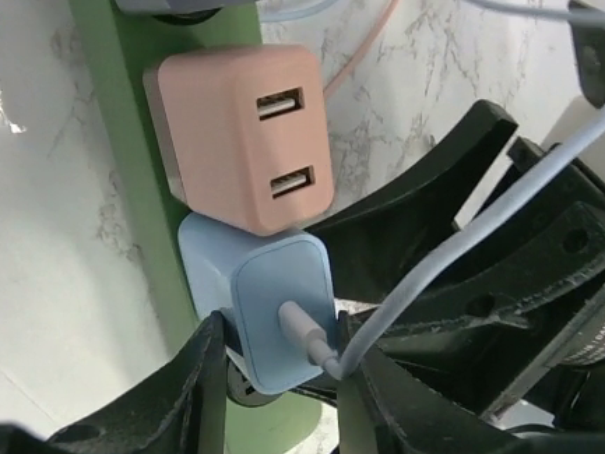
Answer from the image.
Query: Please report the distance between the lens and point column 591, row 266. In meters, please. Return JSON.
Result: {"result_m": 0.153}
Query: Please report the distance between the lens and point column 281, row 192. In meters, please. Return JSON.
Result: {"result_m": 0.129}
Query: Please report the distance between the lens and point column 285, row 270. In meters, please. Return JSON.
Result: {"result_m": 0.136}
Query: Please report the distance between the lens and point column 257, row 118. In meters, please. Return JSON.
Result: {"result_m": 0.119}
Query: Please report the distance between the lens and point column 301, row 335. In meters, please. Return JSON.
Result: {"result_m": 0.130}
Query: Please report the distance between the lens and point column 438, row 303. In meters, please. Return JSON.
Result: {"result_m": 0.175}
